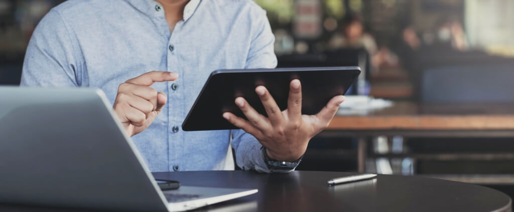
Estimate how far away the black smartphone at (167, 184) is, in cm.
148.2
